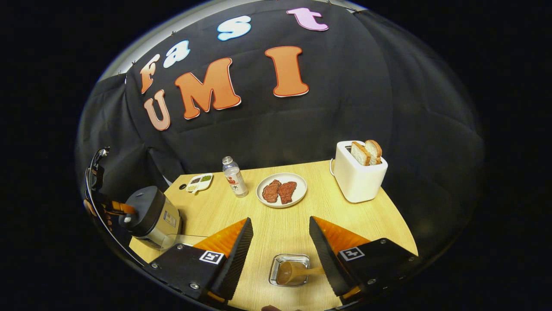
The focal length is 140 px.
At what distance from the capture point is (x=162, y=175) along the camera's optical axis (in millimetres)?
1065

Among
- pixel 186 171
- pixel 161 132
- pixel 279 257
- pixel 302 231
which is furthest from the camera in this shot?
pixel 186 171

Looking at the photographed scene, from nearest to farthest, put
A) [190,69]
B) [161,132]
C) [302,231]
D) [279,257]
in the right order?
[279,257], [302,231], [190,69], [161,132]

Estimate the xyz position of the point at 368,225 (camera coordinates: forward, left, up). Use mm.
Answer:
(295, -268, -223)

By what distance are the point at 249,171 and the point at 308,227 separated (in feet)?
1.610

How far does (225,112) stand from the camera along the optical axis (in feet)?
2.062

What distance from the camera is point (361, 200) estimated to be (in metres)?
0.378

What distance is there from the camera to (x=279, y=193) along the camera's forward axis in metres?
0.510

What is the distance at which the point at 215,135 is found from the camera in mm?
705

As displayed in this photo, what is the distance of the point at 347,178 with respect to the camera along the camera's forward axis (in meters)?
0.403

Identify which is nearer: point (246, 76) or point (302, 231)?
point (302, 231)

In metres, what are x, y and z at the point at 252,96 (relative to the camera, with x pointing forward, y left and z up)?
(0.580, 0.116, 0.326)

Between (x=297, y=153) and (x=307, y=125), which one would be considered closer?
(x=307, y=125)

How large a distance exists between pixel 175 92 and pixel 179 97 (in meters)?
0.056

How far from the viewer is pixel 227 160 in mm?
491

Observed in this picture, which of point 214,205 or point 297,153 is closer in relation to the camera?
point 214,205

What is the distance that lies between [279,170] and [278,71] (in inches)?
21.56

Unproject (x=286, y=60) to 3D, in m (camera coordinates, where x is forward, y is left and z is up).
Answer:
(0.473, -0.041, 0.494)

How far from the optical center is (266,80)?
0.535 m

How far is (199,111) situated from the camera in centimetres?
62.0

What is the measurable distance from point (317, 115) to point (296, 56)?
0.345 metres

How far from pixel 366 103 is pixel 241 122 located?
2.137 feet

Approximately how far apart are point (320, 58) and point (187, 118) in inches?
30.64
